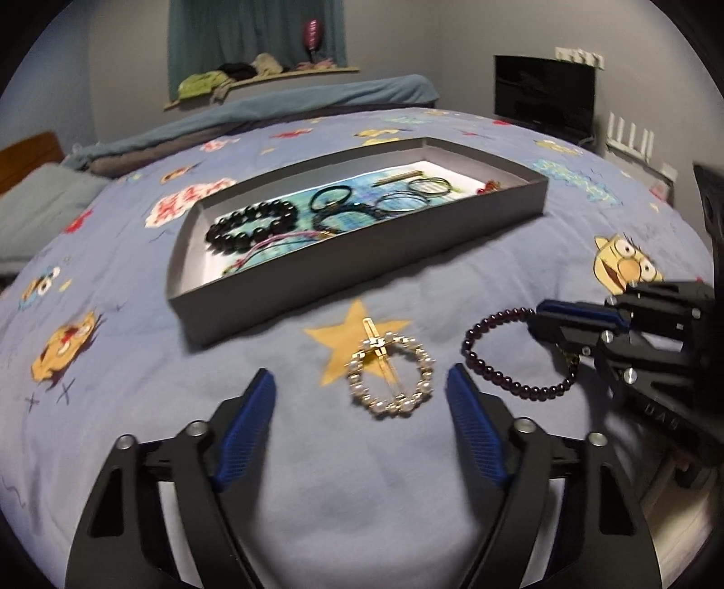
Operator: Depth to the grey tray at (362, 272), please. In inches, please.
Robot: Along the camera's viewing axis, the grey tray at (362, 272) is 6.2 inches out.
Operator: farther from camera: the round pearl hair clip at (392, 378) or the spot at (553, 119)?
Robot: Of the round pearl hair clip at (392, 378) and the spot at (553, 119), the more remote from the camera is the spot at (553, 119).
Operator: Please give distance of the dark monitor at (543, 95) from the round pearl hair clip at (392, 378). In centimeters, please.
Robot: Taking depth into account, the dark monitor at (543, 95) and the round pearl hair clip at (392, 378) are 175.4 centimeters apart.
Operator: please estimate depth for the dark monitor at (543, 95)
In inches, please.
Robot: Relative to the camera, the dark monitor at (543, 95) sits at a depth of 38.6 inches.
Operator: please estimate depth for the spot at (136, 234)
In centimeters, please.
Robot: The spot at (136, 234) is at a depth of 27.5 centimeters.
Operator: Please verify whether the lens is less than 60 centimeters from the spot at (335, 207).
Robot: Yep.
